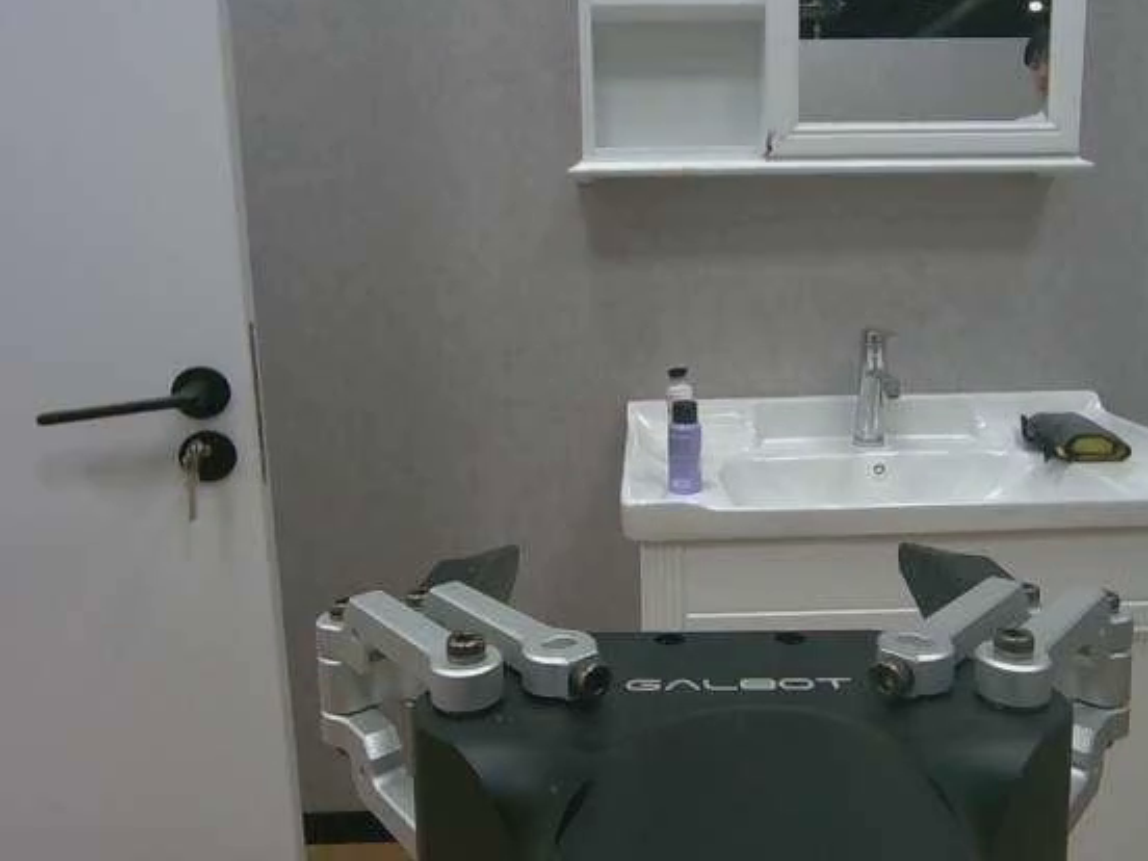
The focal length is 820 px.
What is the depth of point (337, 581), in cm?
136.3
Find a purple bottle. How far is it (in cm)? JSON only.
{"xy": [687, 433], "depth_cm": 104.5}
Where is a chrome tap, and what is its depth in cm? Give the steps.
Location: (880, 387)
Endpoints: (874, 445), (883, 333)
Span in pixels = √((883 - 874)² + (445 - 333)²) = 112 px
True span ≈ 18.1 cm
Distance from the camera = focal length × true span / span in pixels = 820 × 18.1 / 112 = 132.5 cm
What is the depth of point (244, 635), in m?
0.83
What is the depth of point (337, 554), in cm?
136.8
